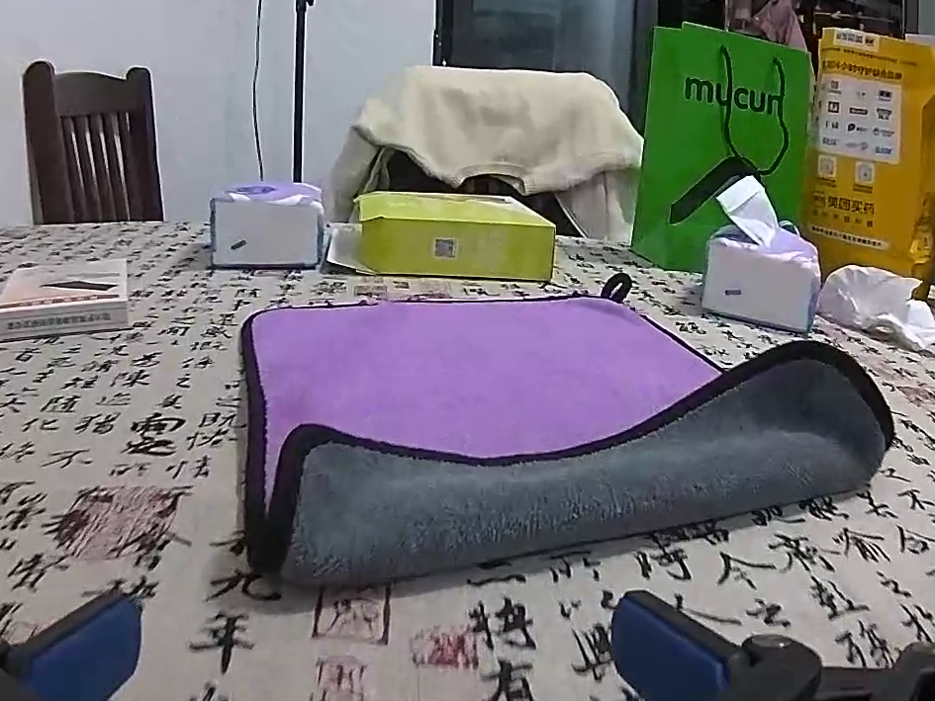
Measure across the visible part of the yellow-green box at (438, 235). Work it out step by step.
Real span ≈ 16.9 cm
Endpoints: (361, 231), (554, 241)
Apparent span = sqrt((554 - 361)^2 + (241 - 231)^2) = 193 px
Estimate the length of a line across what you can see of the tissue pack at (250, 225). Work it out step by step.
Real span ≈ 10.1 cm
Endpoints: (210, 225), (324, 225)
Apparent span = 324 - 210 = 114 px
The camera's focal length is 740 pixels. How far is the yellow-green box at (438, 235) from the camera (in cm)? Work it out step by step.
Depth = focal length * real span / apparent span = 740 * 16.9 / 193 = 64.8 cm
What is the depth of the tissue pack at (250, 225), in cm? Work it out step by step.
Depth = focal length * real span / apparent span = 740 * 10.1 / 114 = 65.6 cm
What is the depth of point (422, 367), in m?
0.406
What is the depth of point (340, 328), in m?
0.465
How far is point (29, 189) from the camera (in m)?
0.972
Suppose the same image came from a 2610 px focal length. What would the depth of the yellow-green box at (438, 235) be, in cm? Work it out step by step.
Depth = focal length * real span / apparent span = 2610 * 16.9 / 193 = 228.5 cm
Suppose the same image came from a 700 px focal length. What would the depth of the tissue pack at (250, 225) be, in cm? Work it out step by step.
Depth = focal length * real span / apparent span = 700 * 10.1 / 114 = 62.0 cm
